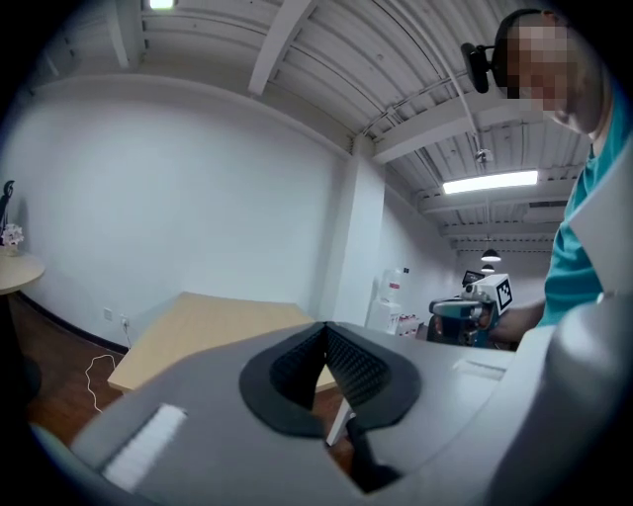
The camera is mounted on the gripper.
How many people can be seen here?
There is one person visible.
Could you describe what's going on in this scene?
This is a wide, fisheye view of an indoor room with white walls, exposed ceiling beams and a dark wood floor. A person in a teal top stands at the right, holding a device with a black-and-white square marker on it. A grey and black gripper fills the foreground, with light wooden tables beyond it.
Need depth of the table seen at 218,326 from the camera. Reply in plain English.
Roughly 0.65 m.
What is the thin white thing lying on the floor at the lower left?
A white cable
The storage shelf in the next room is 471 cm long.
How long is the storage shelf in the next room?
The storage shelf in the next room is 471 cm long.
